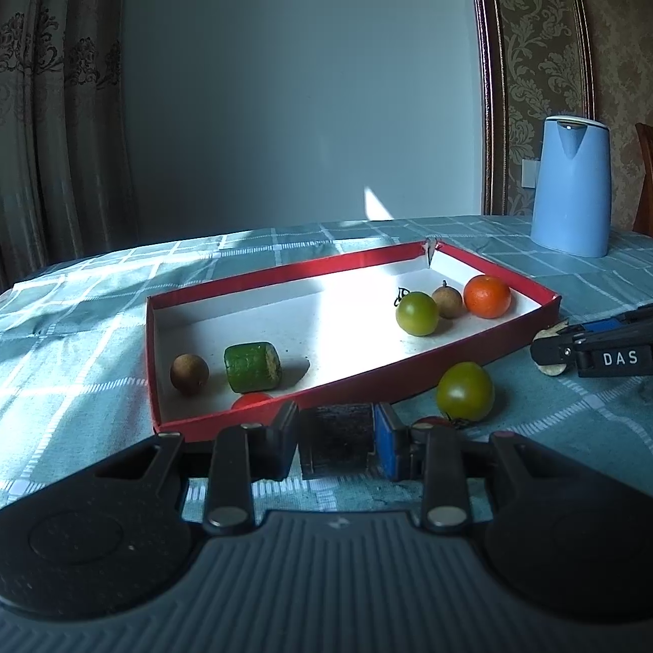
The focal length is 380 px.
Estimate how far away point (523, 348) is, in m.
0.271
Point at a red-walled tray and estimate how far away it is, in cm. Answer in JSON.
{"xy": [327, 314], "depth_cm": 33.7}
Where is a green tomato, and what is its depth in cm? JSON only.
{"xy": [417, 311], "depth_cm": 28.7}
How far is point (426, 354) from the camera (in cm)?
21.4
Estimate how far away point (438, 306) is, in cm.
31.9
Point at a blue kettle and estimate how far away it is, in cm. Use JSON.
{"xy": [573, 187], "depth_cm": 49.1}
